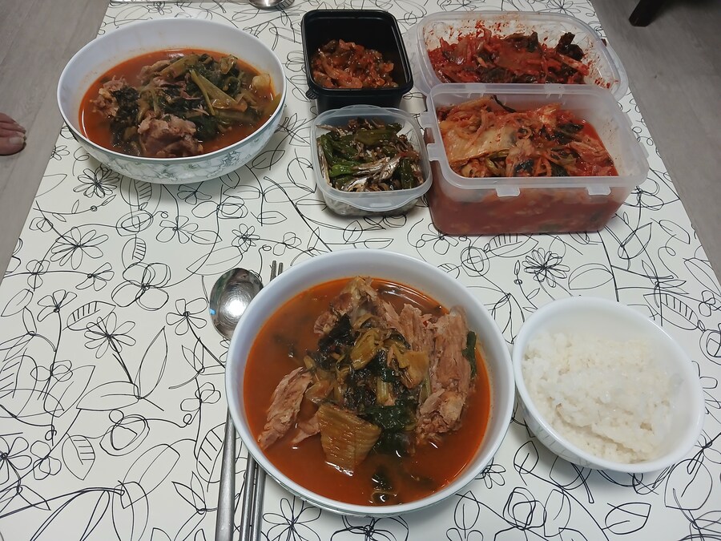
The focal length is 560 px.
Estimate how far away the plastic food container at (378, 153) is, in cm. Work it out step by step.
Opposite edges: (312, 159), (427, 159)
Actual size ≈ 10.9 cm
Size in pixels = 427 - 312 = 115 px
Depth = focal length * actual size / size in pixels = 560 * 10.9 / 115 = 53.1 cm
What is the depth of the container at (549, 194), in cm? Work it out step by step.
Opposite edges: (428, 159), (647, 159)
Actual size ≈ 20.1 cm
Size in pixels = 647 - 428 = 219 px
Depth = focal length * actual size / size in pixels = 560 * 20.1 / 219 = 51.4 cm
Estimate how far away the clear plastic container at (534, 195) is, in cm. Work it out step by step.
Opposite edges: (427, 157), (647, 157)
Actual size ≈ 20.2 cm
Size in pixels = 647 - 427 = 220 px
Depth = focal length * actual size / size in pixels = 560 * 20.2 / 220 = 51.4 cm
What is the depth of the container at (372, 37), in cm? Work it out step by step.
Opposite edges: (304, 61), (408, 61)
Actual size ≈ 11.1 cm
Size in pixels = 408 - 304 = 104 px
Depth = focal length * actual size / size in pixels = 560 * 11.1 / 104 = 59.8 cm
